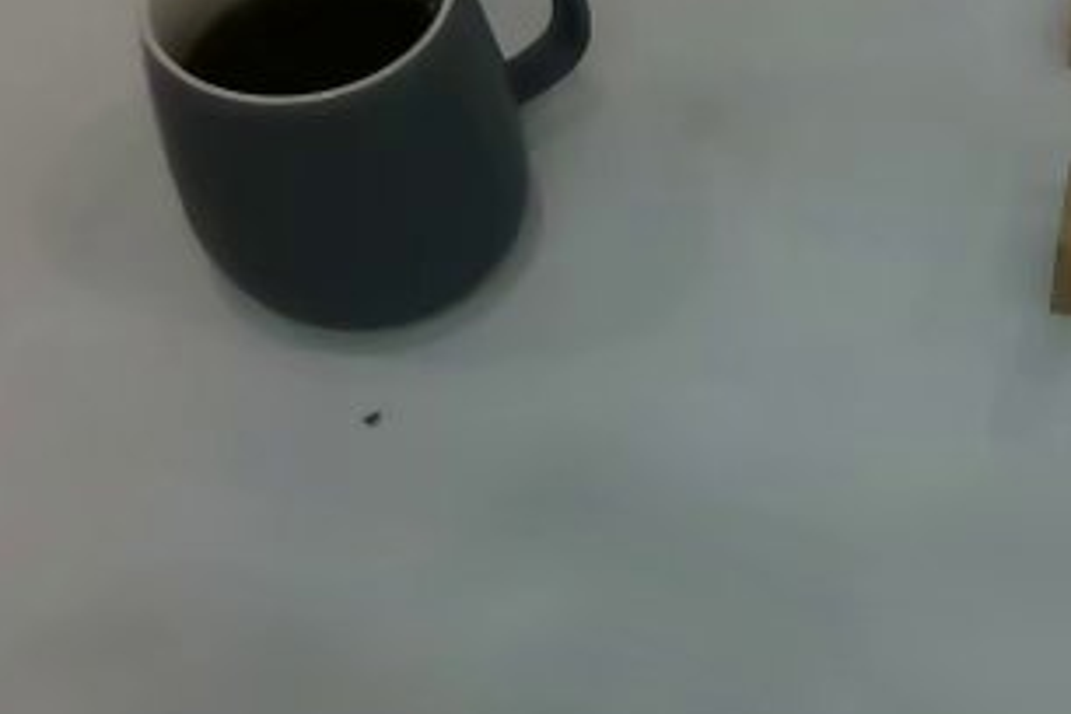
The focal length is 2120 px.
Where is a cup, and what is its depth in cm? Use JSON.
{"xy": [348, 183], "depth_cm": 54.1}
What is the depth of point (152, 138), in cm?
63.0
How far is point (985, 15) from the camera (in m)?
0.653
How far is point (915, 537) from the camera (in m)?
0.559
